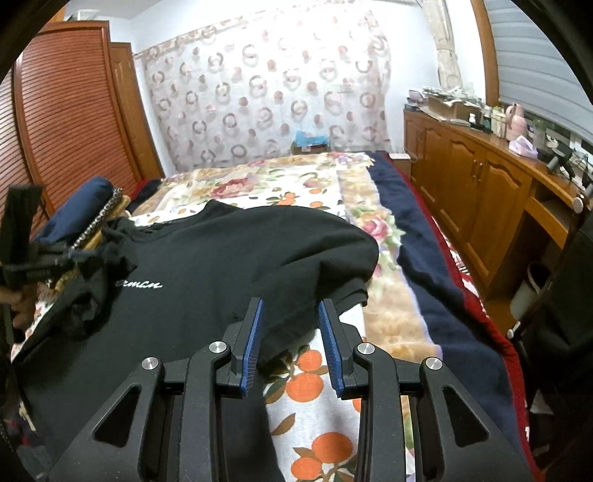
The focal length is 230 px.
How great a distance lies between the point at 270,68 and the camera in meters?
1.53

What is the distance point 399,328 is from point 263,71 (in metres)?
2.08

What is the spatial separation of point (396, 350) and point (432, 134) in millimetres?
1567

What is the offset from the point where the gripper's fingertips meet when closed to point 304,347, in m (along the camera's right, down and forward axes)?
(0.010, 0.045, 0.042)

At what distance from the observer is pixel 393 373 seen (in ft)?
0.20

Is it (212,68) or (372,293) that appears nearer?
(372,293)

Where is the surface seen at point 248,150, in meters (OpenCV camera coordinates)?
(-0.392, -0.909, 2.024)

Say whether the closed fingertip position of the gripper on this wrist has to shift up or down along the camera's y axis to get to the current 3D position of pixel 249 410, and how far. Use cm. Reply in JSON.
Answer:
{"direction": "down", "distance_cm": 7.3}

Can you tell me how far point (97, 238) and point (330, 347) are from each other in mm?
533

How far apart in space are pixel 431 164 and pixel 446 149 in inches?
10.74

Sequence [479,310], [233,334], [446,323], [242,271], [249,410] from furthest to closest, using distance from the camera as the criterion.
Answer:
1. [446,323]
2. [479,310]
3. [242,271]
4. [249,410]
5. [233,334]

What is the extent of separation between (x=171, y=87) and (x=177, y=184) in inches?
49.53

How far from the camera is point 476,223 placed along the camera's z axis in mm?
957

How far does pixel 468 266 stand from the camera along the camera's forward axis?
1.06 m

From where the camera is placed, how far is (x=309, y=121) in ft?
5.98

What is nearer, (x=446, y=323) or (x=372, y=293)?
(x=446, y=323)

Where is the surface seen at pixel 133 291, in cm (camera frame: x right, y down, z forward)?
(-20.8, 6.0, 24.9)

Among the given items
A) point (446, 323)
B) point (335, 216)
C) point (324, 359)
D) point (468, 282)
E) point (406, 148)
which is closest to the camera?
point (324, 359)

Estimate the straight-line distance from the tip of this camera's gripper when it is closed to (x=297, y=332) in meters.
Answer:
0.05

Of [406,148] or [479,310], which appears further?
[406,148]

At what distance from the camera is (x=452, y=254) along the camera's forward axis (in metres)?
0.58

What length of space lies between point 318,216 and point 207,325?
0.18 meters

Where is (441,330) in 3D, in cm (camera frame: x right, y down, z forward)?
(32.6, 18.1, 38.8)

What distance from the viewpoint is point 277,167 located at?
1295 mm

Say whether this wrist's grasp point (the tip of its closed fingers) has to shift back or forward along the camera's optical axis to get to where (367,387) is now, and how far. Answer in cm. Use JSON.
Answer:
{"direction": "back", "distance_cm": 6.8}

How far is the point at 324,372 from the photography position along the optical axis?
0.15 meters

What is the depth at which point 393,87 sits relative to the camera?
1.52 meters
